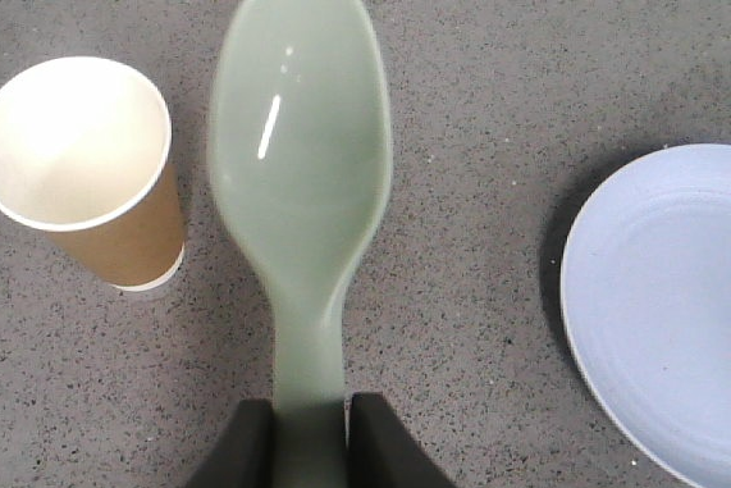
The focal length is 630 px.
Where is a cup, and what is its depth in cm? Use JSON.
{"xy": [85, 173], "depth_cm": 34.7}
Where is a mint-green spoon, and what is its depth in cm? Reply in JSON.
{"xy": [302, 168], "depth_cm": 14.9}
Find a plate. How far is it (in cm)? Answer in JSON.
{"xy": [667, 322], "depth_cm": 38.1}
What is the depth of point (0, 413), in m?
0.367
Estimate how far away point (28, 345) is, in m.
0.382
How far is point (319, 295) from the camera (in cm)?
12.5
